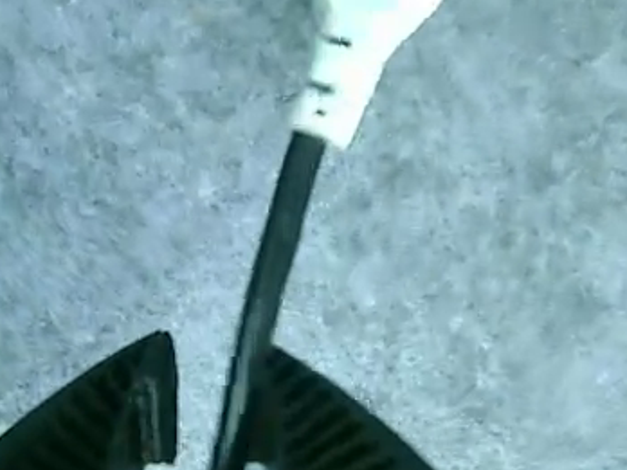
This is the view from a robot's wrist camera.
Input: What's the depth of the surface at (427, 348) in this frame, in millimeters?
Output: 183
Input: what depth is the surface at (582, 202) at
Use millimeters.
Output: 159
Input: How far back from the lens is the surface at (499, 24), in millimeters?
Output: 140
